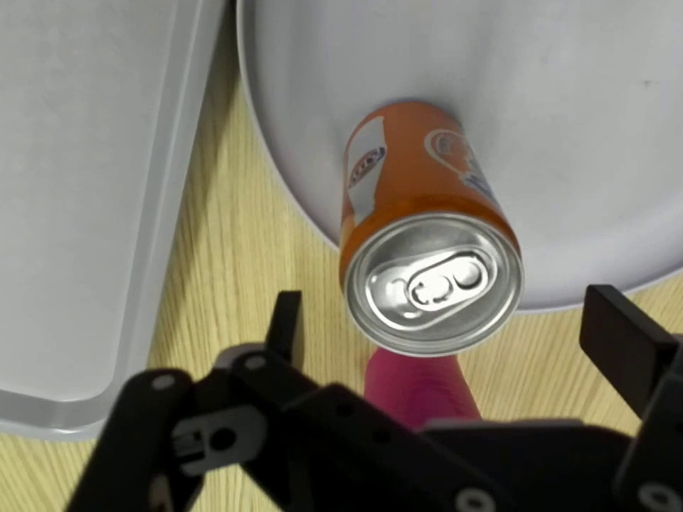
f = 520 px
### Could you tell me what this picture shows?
An orange drink can stands at the edge of a round grey plate on a light wooden surface, with a grey tray to the left, something pink below the can and black gripper parts in the foreground.

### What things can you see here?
A can, a round plate, a rectangular tray, a pink object, a wooden surface and a black gripper.

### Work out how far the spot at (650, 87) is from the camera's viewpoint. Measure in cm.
22.5

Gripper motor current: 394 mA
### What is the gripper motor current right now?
The gripper motor current is 394 mA.

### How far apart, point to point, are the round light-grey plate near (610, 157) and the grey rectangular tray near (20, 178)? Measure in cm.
28.0

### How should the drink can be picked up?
Gently around its sides, kept upright.

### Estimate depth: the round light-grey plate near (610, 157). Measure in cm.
24.3

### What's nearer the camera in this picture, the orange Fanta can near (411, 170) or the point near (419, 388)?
orange Fanta can

